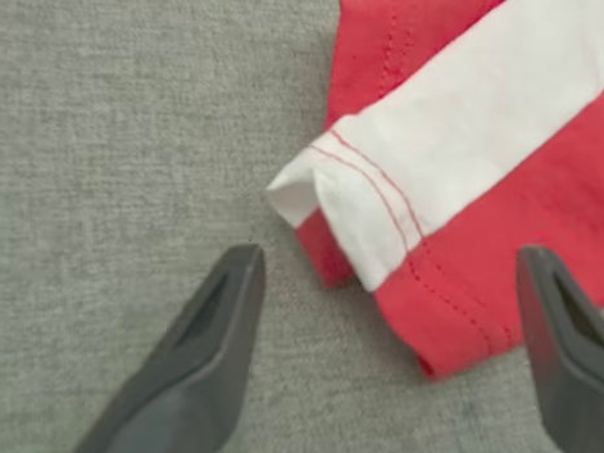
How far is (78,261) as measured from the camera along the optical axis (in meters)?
0.11

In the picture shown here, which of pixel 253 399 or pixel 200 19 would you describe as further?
pixel 200 19

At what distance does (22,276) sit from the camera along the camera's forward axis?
4.24 inches

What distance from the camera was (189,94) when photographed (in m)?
0.14

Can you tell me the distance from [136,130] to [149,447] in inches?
2.95

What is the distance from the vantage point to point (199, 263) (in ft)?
0.38

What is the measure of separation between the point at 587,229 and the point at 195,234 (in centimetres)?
8.7

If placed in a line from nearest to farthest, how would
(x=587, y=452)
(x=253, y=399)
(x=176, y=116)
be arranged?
1. (x=587, y=452)
2. (x=253, y=399)
3. (x=176, y=116)

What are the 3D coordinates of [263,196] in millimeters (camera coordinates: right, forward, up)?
(-7, 129, 6)

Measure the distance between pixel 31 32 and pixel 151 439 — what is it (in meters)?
0.10

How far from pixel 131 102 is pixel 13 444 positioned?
0.07 m

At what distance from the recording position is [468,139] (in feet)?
0.44

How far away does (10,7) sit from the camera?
138 millimetres

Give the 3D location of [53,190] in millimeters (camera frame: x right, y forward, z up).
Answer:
(-44, 117, 6)

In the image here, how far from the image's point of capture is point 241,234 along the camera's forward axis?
12.3 cm

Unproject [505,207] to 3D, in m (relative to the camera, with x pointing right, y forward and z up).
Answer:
(0.045, 0.132, 0.004)

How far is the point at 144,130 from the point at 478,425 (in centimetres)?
8.8

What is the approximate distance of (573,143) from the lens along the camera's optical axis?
5.56 inches

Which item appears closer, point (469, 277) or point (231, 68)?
point (469, 277)

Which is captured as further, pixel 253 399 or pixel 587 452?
pixel 253 399

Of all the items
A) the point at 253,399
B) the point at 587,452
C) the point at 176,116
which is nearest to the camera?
the point at 587,452

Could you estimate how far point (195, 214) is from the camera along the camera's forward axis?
122 mm

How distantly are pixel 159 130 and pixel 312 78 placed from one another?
0.134ft
